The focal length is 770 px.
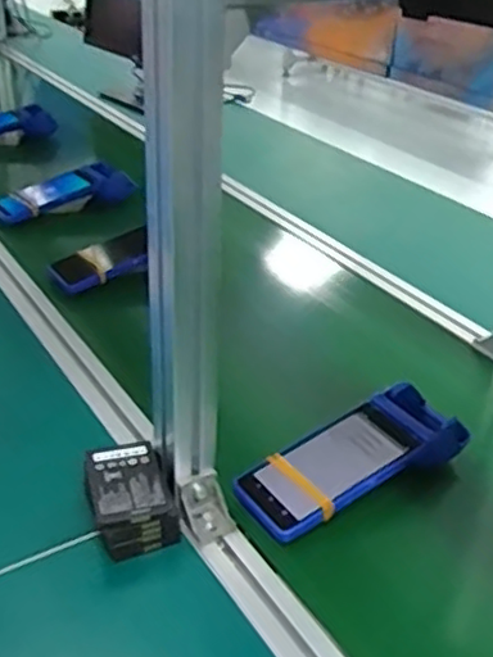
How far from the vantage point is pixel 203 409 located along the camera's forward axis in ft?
2.156

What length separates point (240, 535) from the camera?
2.158ft

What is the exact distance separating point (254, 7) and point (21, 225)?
2.600ft

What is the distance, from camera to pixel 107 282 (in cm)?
101.9

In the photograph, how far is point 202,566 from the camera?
2.022 ft

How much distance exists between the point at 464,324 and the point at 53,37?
201.7 centimetres

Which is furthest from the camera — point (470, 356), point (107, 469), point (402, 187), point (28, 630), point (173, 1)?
point (402, 187)

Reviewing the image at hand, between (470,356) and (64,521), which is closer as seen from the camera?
(64,521)

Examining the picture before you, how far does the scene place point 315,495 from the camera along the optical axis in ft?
2.195

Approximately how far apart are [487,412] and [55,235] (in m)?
0.680

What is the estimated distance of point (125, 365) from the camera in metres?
0.981

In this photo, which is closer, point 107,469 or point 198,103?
point 198,103

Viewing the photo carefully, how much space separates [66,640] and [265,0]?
0.474m

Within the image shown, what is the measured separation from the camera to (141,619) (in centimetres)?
58.8

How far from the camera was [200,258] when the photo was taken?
0.593 meters

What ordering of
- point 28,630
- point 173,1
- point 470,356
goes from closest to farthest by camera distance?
point 173,1
point 28,630
point 470,356

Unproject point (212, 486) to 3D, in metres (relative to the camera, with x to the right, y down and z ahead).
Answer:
(-0.029, 0.136, 0.666)

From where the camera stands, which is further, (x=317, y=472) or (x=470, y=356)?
(x=470, y=356)

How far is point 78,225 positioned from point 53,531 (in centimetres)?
65.5

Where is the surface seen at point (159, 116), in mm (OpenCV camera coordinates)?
(-58, -143, 519)

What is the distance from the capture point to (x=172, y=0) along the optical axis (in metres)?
0.476

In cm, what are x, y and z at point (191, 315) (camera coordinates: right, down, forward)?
(-4.4, -1.1, 62.0)

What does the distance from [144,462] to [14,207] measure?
665mm
